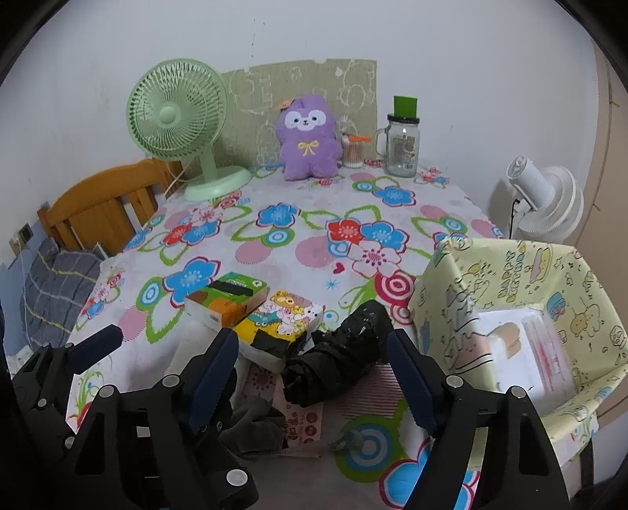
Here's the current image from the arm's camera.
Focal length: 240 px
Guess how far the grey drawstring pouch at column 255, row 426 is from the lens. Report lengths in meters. About 0.122 m
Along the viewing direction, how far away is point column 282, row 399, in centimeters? About 17.1 cm
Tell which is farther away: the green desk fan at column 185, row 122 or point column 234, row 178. Point column 234, row 178
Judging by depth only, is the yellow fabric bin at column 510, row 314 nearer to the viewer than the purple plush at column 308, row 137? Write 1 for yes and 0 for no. 1
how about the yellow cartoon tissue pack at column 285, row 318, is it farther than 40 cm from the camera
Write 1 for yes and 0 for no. 0
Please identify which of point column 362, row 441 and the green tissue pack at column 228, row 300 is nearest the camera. Point column 362, row 441
